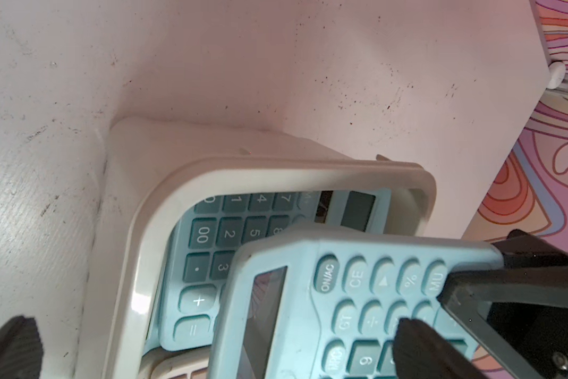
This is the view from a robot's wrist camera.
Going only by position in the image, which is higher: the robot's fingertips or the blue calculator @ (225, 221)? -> the blue calculator @ (225, 221)
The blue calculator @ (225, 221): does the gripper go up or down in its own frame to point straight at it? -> down
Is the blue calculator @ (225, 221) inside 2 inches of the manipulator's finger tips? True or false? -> false
